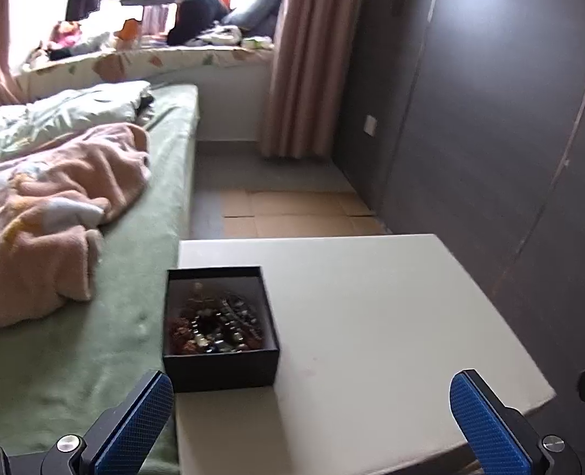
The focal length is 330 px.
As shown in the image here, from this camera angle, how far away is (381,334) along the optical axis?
370 mm

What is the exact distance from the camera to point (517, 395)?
0.293 metres

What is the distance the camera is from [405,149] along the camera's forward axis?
49.09 inches

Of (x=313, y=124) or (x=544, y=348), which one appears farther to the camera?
(x=313, y=124)

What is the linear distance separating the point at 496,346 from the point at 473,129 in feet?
2.469

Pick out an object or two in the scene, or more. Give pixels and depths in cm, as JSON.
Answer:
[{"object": "counter", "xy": [387, 331], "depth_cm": 37.5}, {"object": "bed", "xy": [36, 358], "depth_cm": 26.9}]

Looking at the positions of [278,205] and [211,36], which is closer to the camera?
[278,205]

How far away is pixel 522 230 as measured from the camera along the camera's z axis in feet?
2.314

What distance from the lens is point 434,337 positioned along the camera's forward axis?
371 mm

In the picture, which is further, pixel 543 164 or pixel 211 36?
pixel 211 36

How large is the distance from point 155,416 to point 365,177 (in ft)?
5.237

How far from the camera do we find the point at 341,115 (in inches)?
72.30

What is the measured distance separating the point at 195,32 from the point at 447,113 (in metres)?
1.532

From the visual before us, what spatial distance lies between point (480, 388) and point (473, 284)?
441 mm

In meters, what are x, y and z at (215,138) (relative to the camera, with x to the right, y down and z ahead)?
(-0.452, -0.583, 1.848)

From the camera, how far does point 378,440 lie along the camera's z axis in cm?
25.5

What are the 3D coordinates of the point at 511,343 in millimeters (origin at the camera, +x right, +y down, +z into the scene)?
(298, 137, 362)

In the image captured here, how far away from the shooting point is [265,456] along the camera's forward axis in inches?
9.23
